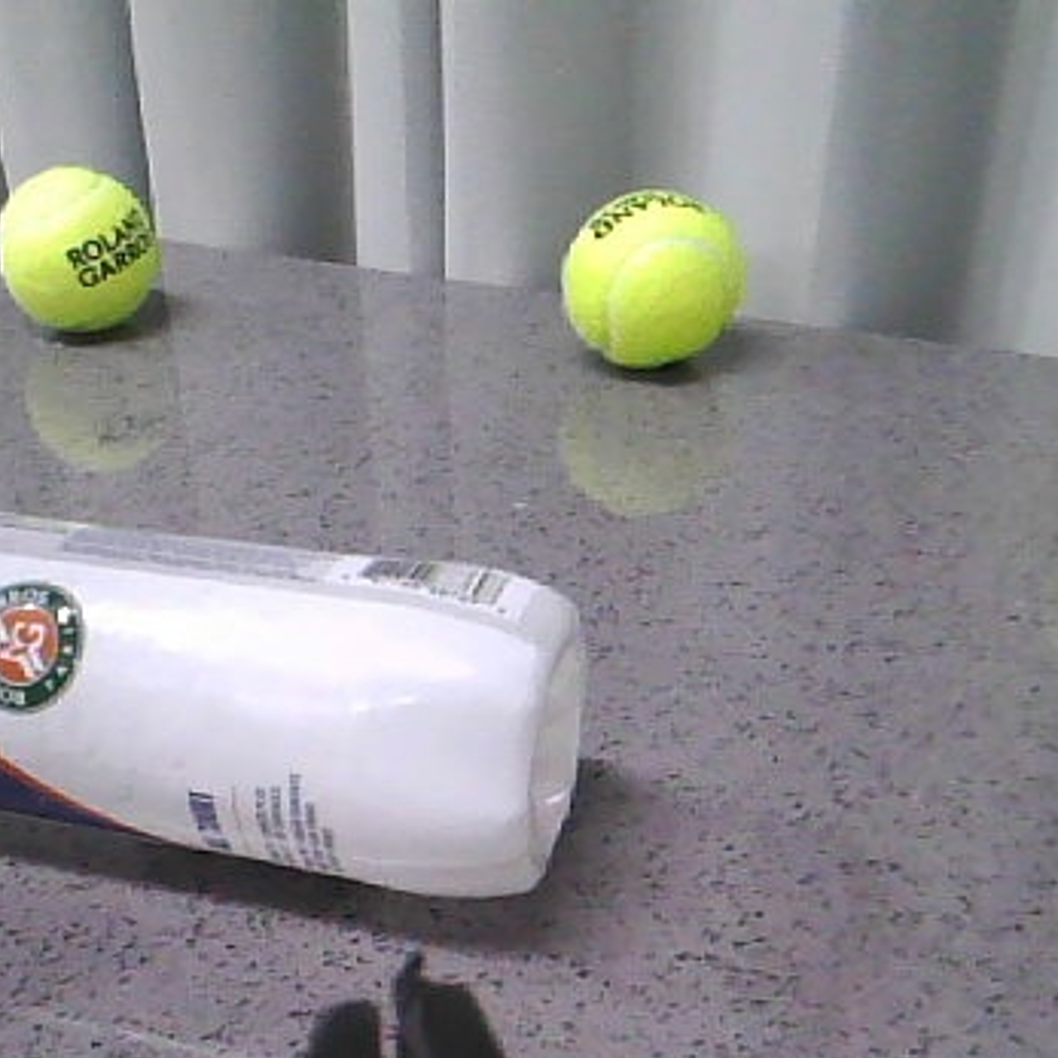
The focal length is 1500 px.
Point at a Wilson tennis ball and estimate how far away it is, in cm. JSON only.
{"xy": [657, 272], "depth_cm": 56.4}
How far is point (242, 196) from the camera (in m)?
0.741
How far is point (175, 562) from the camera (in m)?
0.326
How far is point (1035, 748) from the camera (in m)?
0.389
